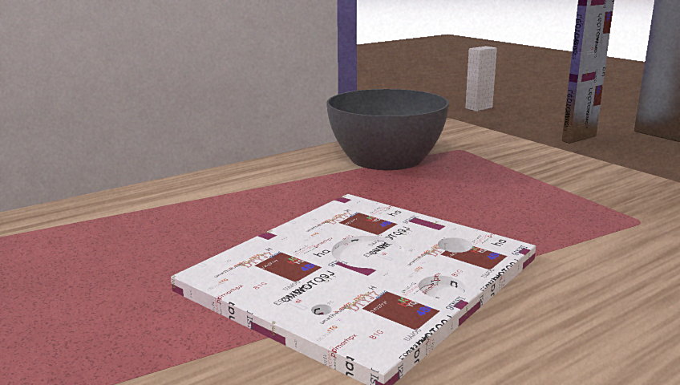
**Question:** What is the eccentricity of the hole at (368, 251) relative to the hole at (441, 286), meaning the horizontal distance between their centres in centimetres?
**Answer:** 6.4

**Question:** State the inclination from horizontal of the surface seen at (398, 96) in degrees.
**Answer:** 85

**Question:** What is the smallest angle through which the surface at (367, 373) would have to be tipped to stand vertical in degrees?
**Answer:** 0

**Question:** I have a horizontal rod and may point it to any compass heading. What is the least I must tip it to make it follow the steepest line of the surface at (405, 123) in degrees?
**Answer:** 85

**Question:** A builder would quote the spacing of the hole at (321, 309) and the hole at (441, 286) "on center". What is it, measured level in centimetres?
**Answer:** 7.4

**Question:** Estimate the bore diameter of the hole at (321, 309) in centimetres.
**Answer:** 1.2

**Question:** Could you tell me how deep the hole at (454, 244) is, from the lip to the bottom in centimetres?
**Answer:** 0.9

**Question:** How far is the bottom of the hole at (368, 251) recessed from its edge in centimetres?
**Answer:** 0.4

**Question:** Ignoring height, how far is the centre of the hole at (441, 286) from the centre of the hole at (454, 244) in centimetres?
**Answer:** 5.9

